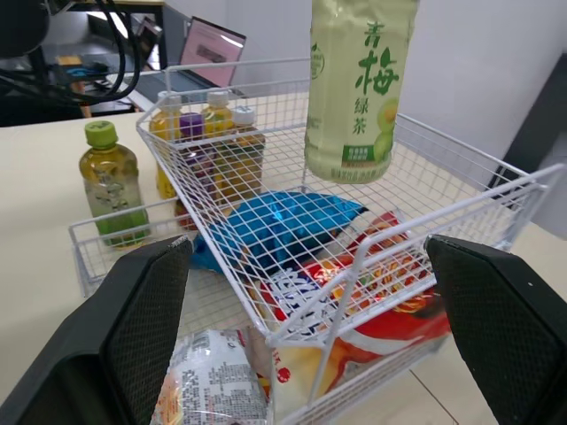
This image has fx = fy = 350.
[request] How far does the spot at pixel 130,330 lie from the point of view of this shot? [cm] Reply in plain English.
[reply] Somewhere near 6.2 cm.
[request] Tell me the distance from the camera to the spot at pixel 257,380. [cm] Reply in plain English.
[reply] The spot at pixel 257,380 sits about 28.3 cm away.
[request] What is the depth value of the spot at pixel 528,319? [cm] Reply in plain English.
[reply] Depth: 6.2 cm.
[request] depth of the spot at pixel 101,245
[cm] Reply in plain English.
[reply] I'd estimate 44.7 cm.
